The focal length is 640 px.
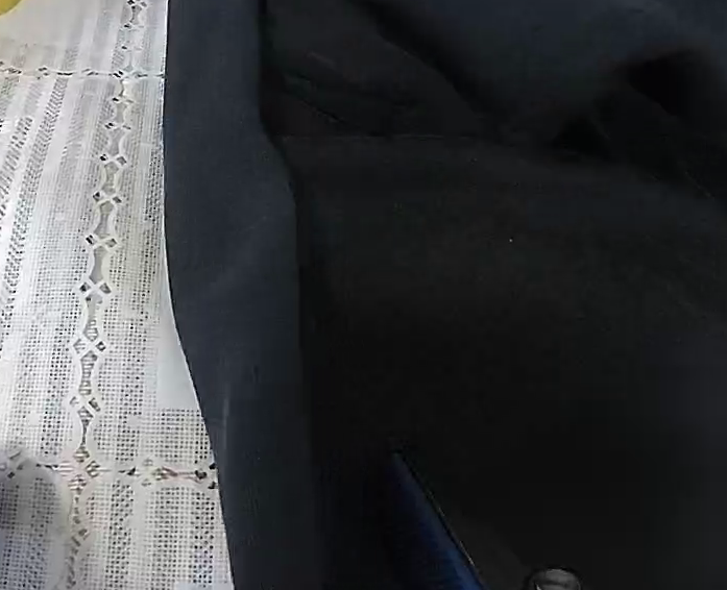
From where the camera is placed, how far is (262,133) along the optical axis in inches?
5.29

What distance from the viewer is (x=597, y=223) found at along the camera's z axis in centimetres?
15.9

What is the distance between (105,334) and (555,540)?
0.101 metres

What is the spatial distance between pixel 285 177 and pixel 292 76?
0.129ft

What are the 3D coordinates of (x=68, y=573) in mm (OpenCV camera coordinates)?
(-49, 50, 96)

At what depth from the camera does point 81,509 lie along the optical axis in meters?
0.103

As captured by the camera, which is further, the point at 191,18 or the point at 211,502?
the point at 191,18

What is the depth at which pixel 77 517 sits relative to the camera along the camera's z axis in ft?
0.334

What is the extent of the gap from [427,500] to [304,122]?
93 millimetres

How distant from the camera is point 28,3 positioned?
174 mm

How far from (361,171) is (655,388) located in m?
0.086

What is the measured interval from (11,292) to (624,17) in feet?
0.563

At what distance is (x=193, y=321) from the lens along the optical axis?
11.8 cm

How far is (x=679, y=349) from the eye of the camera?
146mm

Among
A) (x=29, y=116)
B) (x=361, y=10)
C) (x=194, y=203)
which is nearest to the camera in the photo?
(x=194, y=203)

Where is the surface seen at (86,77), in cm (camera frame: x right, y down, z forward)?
(-7.7, -6.3, 16.3)

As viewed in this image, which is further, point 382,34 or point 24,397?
point 382,34

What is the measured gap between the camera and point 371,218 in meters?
0.140

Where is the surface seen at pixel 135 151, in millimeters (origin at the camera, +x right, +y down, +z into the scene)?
(-57, -37, 152)

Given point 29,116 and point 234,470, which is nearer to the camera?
point 234,470

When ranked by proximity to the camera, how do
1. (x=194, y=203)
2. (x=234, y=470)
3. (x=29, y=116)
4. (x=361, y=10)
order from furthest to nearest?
1. (x=361, y=10)
2. (x=29, y=116)
3. (x=194, y=203)
4. (x=234, y=470)

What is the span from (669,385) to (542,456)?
42 mm

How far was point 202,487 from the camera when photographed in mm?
113
